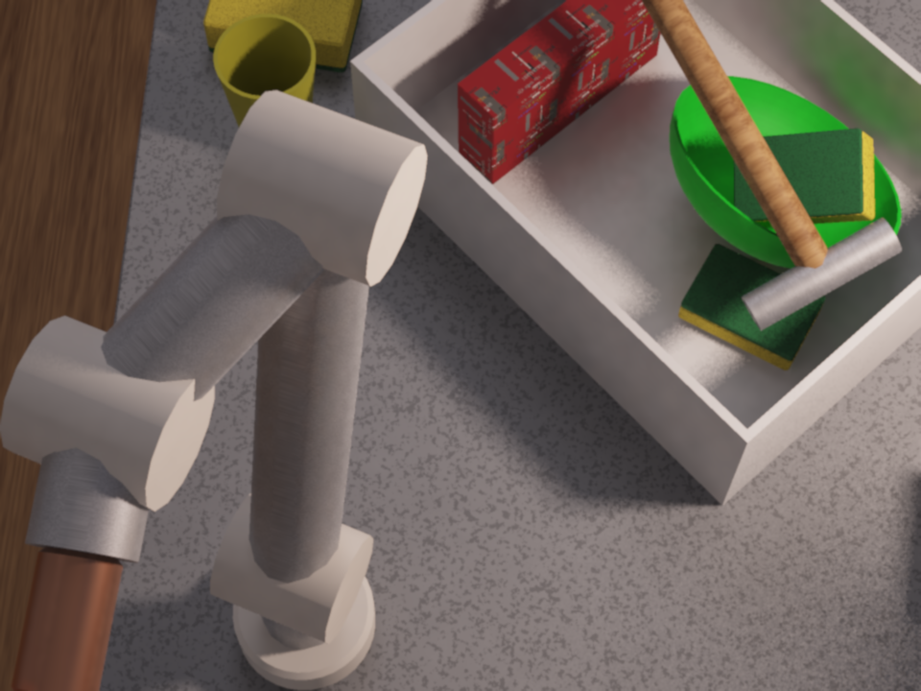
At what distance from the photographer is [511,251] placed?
1307 millimetres

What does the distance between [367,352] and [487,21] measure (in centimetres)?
28.0

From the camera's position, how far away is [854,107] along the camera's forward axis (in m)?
1.397

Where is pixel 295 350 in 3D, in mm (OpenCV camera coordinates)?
(-86, 3, 942)

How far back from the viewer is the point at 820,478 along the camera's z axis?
131.0 cm

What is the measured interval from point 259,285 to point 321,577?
293 millimetres

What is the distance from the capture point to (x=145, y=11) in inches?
97.84

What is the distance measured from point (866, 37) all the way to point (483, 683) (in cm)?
54.3

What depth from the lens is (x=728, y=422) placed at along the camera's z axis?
47.18 inches

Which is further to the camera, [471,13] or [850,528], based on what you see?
[471,13]

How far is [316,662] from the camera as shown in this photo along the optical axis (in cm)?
121.5

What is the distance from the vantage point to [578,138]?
56.15 inches

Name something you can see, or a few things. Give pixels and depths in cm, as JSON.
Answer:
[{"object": "box", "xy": [550, 80], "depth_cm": 134.5}, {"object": "sponge", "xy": [819, 176], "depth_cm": 129.6}]

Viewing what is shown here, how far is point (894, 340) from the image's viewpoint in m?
1.320

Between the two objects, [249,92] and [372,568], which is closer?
[372,568]

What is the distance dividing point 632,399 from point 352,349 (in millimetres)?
396

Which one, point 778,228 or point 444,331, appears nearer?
point 778,228

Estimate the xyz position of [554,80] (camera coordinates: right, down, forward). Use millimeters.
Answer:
(69, -197, 1350)
